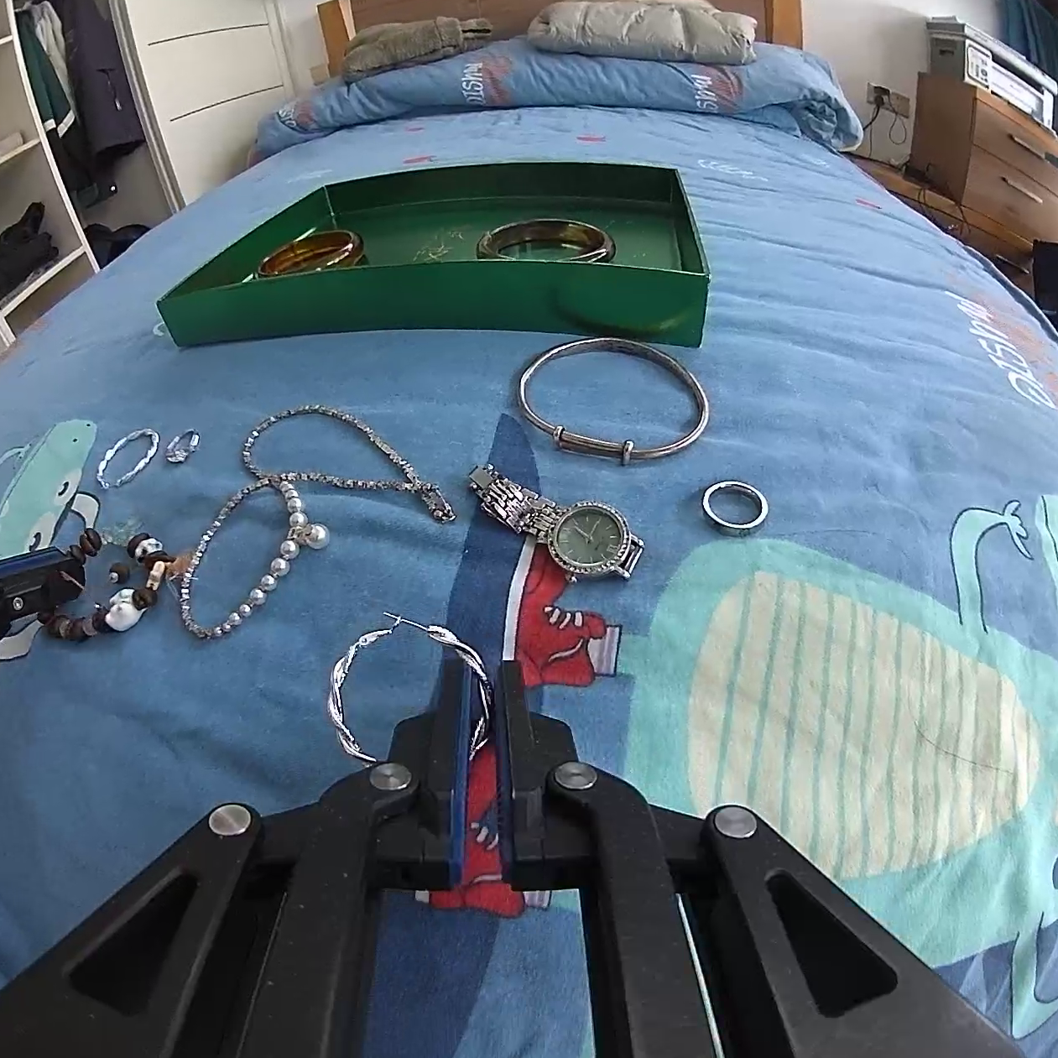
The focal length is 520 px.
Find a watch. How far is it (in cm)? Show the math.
Pixel: (577, 532)
Opposite edges: (480, 503), (640, 557)
Apparent size = sqrt((640 - 480)**2 + (557 - 503)**2) = 169 px
Real size ~ 5.0 cm
Depth = focal length * real size / apparent size = 520 * 5.0 / 169 = 15.4 cm
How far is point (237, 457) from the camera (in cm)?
19.5
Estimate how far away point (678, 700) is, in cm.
11.9
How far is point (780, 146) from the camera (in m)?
0.62
